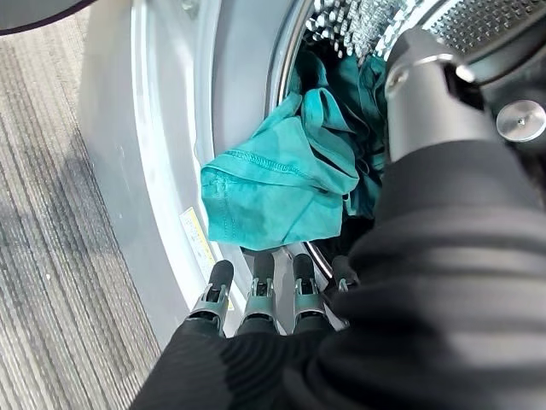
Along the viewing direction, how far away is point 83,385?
Estimated at 33.4 centimetres.
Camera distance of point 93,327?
Point 93,327 sits about 36.6 centimetres away.
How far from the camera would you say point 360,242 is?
Roughly 6.1 centimetres.
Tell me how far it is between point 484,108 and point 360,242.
That's roughly 5.1 centimetres.
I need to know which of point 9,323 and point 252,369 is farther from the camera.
Point 9,323 is the farther one.
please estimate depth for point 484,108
Estimated at 7.3 centimetres.
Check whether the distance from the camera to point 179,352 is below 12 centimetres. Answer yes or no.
Yes.
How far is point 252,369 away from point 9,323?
I'd say 42.3 centimetres.
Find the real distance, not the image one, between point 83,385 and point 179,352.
39.3 centimetres
